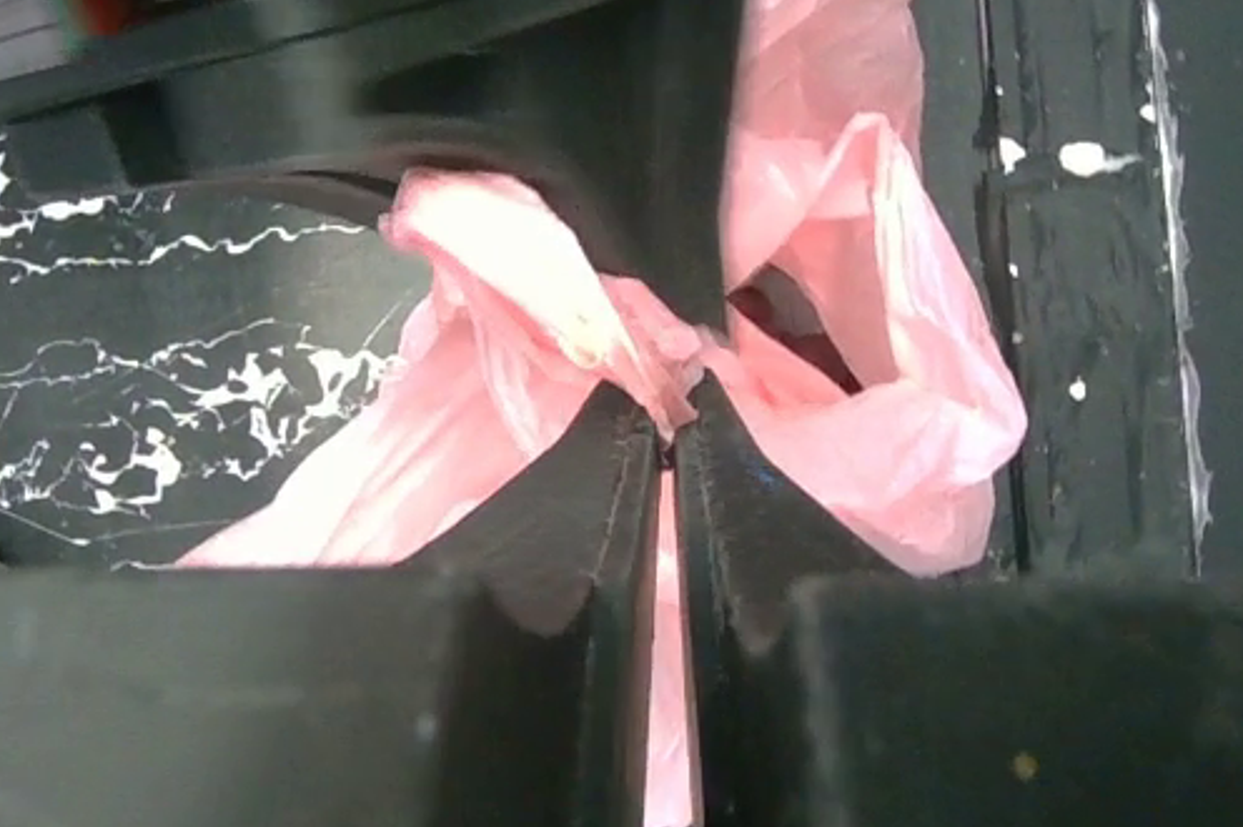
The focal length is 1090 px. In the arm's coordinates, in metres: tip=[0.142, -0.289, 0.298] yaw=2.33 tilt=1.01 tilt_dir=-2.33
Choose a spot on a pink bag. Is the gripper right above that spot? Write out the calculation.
Pink bag: pixel (525, 327)
Where the gripper would land: (735, 397)
Offset right in the picture ≈ -0.017 m
Offset up in the picture ≈ 0.007 m
Picture right, in the arm's axes = (cos(yaw), sin(yaw)) = (cos(2.33), sin(2.33)) = (-0.688, 0.725)
Picture up, in the arm's axes = (-sin(yaw), cos(yaw)) = (-0.725, -0.688)
Move = offset right × picture right + offset up × picture up = -0.017 × (-0.688, 0.725) + 0.007 × (-0.725, -0.688) = (0.007, -0.017) m
New position = tip + move = (0.142, -0.289) + (0.007, -0.017) = (0.149, -0.306) m
Length of the move = √(0.007² + (-0.017)²) = 0.018 m
Lined up (within 0.02 m)? 0.018 < 0.02, so yes
